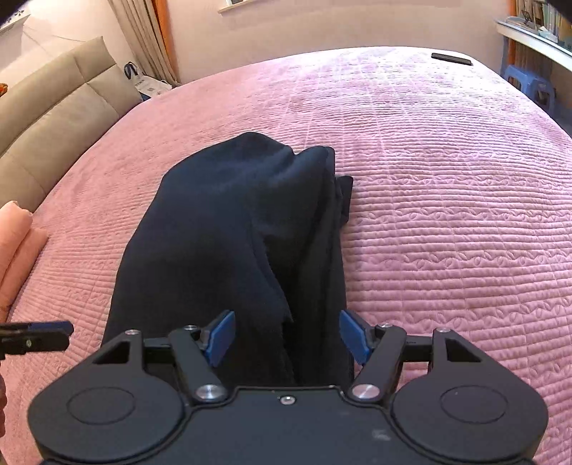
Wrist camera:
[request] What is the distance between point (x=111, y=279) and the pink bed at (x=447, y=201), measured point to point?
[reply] ~48.8 centimetres
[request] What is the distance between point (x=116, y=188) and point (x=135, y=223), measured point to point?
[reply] ~23.6 centimetres
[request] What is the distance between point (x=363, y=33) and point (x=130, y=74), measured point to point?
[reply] ~173.5 centimetres
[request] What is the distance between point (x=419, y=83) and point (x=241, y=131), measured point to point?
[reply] ~48.2 centimetres
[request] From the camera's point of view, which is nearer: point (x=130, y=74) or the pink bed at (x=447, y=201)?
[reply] the pink bed at (x=447, y=201)
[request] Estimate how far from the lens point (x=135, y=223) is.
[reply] ~41.6 centimetres
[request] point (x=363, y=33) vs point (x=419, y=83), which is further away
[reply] point (x=363, y=33)
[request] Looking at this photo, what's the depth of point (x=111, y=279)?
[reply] ~34.3 centimetres
